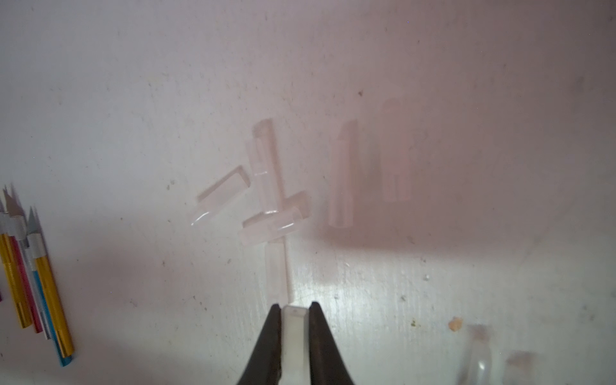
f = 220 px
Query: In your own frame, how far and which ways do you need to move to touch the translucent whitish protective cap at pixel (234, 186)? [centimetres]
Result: Roughly 4.1 centimetres to the left, 3.0 centimetres up and 6.1 centimetres forward.
